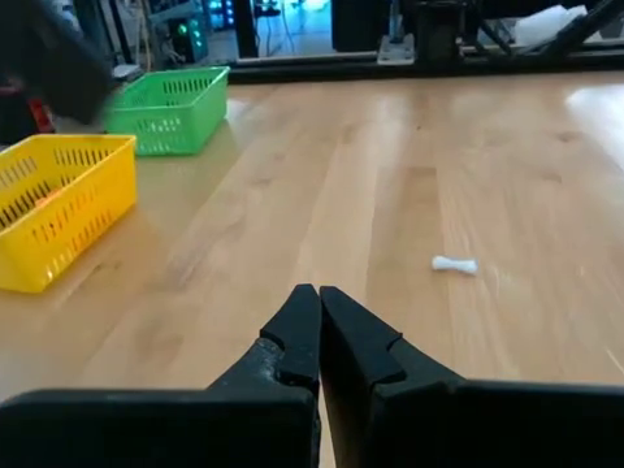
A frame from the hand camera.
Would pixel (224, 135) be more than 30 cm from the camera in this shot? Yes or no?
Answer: yes
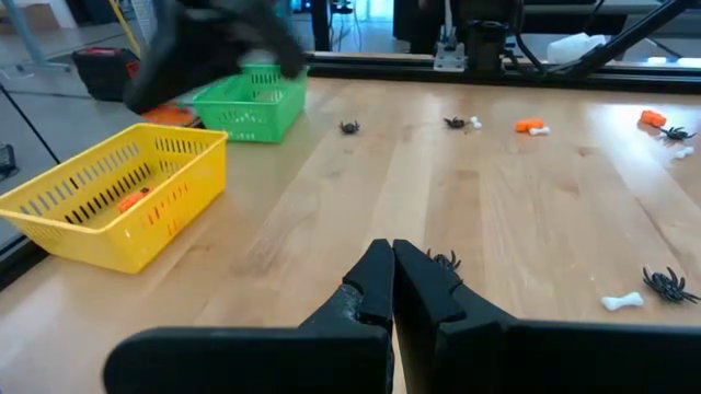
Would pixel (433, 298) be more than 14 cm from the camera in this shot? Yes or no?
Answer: no
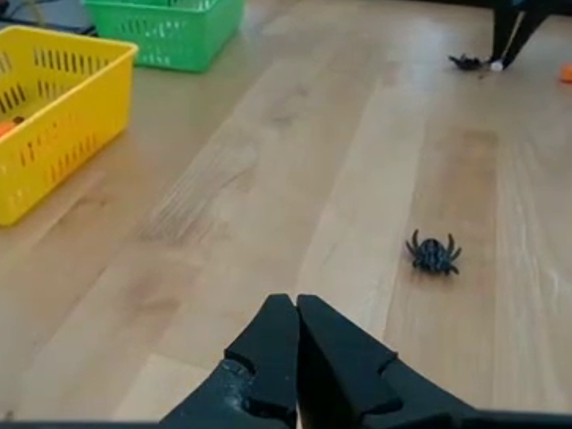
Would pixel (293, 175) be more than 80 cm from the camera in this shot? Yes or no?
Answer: no
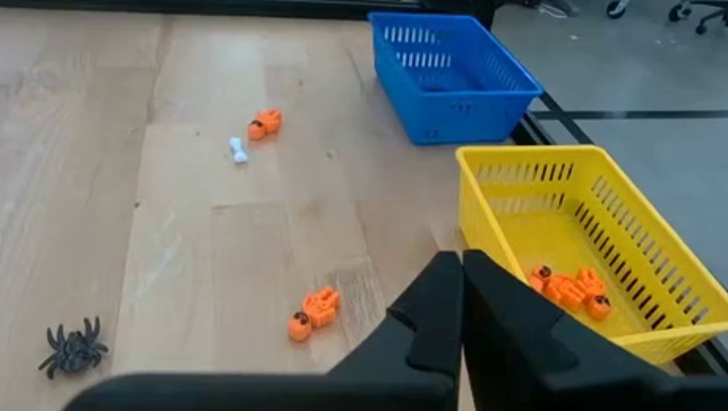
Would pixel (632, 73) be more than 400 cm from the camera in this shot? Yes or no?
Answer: no
